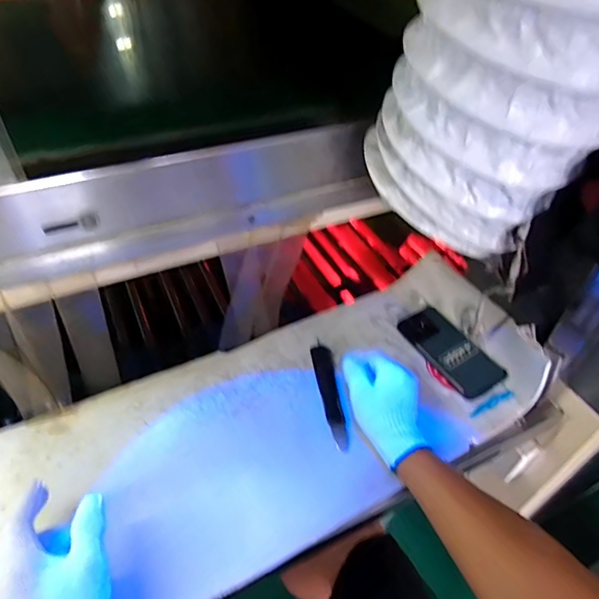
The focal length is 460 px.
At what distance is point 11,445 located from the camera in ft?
1.961

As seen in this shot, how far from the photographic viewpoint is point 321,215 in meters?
0.620

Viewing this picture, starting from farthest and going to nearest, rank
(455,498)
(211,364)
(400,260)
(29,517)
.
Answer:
(400,260) → (211,364) → (455,498) → (29,517)

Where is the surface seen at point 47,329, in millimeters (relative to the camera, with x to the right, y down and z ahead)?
(-304, 36, 551)

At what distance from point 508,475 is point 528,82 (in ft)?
2.076

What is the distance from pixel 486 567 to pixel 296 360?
353mm

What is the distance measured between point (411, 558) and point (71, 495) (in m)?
0.551

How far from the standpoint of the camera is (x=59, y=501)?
0.543 metres

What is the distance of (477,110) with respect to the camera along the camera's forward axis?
389mm

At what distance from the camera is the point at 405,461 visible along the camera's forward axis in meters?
0.551

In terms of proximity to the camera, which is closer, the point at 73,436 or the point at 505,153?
the point at 505,153

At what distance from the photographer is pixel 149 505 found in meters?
0.555

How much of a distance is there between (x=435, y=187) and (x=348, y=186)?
0.165m

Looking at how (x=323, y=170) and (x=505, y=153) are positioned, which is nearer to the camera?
(x=505, y=153)

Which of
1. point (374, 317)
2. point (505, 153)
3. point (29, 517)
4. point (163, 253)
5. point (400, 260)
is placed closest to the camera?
point (505, 153)

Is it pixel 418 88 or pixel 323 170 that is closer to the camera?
pixel 418 88

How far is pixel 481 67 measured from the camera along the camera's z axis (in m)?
0.364

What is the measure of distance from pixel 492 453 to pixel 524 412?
0.115 metres

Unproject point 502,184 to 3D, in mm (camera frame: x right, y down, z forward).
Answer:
(190, -108, 429)

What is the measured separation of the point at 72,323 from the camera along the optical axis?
60.3 centimetres

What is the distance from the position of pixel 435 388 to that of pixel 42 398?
1.813ft

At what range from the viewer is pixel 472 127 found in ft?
1.328

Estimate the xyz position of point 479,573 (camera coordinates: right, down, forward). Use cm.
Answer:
(18.3, 27.9, 46.7)
